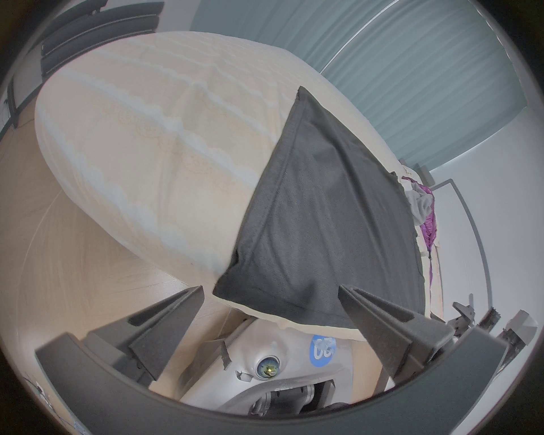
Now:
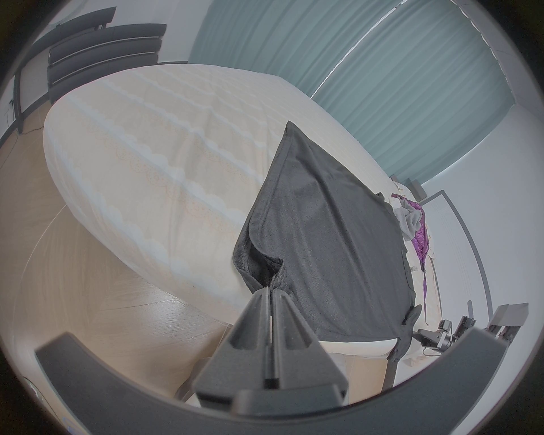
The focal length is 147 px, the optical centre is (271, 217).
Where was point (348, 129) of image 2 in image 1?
[357, 108]
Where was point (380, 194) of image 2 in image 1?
[394, 173]
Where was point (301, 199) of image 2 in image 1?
[320, 164]
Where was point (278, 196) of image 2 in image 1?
[296, 156]
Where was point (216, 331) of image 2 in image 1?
[220, 312]
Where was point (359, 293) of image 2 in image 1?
[379, 274]
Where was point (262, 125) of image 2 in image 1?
[272, 87]
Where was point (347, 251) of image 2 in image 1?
[367, 226]
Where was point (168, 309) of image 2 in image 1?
[170, 290]
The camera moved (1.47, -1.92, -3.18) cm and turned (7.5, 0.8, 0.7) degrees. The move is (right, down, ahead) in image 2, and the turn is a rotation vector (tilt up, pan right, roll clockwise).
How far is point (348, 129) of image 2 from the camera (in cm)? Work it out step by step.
Same point in image 1: (357, 108)
Lens distortion: too large to triangulate
Depth ≈ 133.1 cm
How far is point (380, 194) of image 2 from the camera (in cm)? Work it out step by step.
Same point in image 1: (394, 173)
Lens distortion: too large to triangulate
Depth ≈ 47.3 cm
